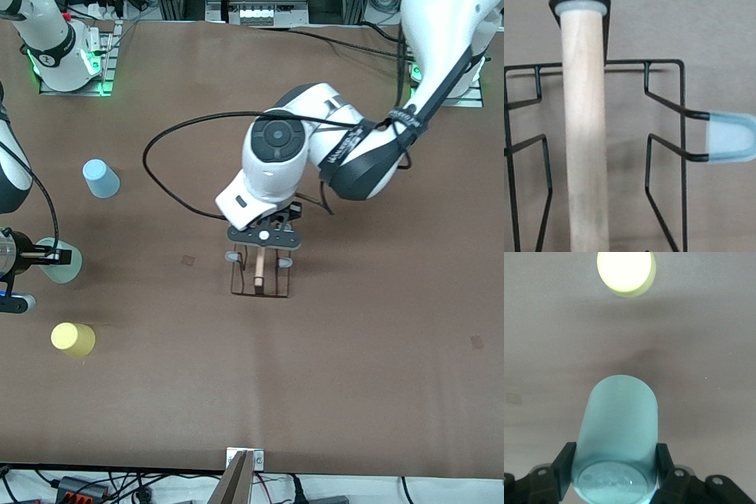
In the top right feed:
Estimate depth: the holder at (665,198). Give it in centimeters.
34.7 centimeters

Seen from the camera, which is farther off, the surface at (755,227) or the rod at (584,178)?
The surface at (755,227)

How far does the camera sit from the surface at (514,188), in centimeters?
33.8 centimeters

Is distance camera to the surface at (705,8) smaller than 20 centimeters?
No

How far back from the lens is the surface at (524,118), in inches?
13.2 inches

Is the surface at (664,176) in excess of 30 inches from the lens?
No

